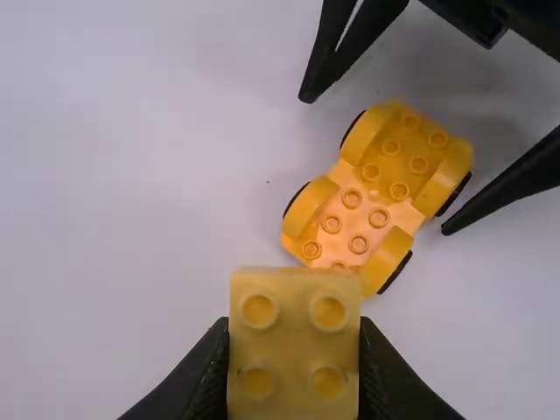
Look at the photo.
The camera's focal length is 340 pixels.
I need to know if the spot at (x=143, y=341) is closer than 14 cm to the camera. No
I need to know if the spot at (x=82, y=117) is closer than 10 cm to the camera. No
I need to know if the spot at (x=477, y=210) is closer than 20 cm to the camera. Yes
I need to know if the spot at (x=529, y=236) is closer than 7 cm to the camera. No
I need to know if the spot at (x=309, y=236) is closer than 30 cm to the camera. Yes
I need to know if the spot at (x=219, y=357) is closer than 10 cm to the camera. Yes
